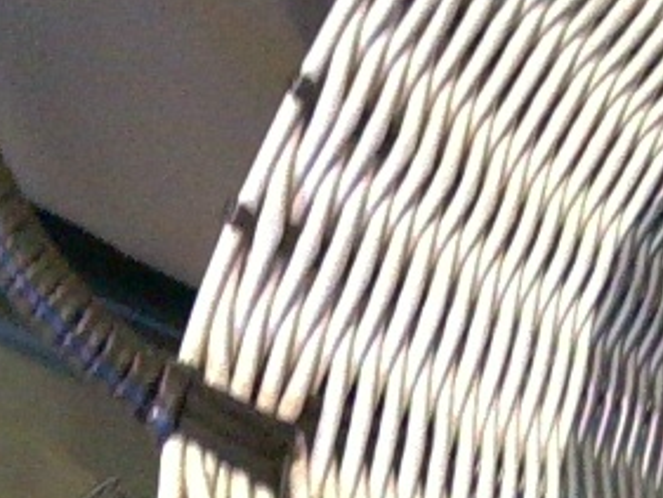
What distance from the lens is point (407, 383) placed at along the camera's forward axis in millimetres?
222

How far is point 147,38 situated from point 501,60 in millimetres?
108

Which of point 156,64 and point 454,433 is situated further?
point 156,64

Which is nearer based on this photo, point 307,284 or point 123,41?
point 307,284

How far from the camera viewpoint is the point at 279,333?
204 mm

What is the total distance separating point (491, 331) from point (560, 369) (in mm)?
28

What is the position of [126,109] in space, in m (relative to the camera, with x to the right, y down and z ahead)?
(-0.064, -0.044, 0.303)

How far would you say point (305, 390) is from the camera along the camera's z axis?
203 mm

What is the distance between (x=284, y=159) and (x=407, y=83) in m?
0.036

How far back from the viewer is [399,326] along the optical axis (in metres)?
0.222

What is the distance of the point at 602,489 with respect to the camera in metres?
0.261

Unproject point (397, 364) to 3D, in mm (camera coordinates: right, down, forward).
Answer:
(16, 27, 222)

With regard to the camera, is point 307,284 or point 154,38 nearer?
point 307,284

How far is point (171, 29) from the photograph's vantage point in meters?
0.280

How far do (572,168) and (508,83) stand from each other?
0.033 meters

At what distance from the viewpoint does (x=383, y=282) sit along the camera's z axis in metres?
0.221

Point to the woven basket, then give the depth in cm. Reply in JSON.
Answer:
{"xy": [458, 414], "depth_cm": 23.1}

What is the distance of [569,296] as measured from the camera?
0.848 ft
